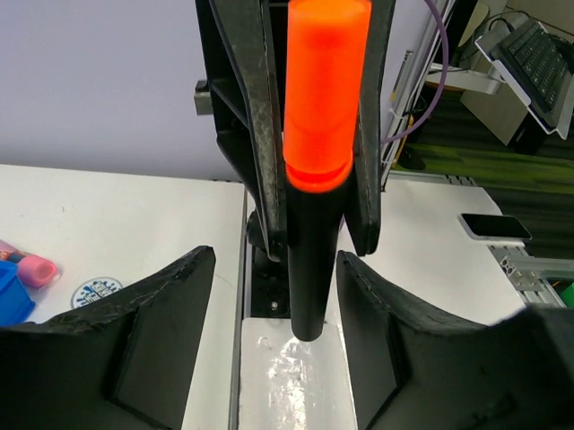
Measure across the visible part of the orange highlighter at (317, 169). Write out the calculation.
Physical size ≈ 1.5 cm
Opposite edges: (285, 168), (351, 171)
Apparent size = √((351 − 285)² + (171 − 168)²) = 66 px
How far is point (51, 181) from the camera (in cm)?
69.8
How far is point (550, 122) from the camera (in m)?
0.495
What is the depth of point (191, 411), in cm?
42.8
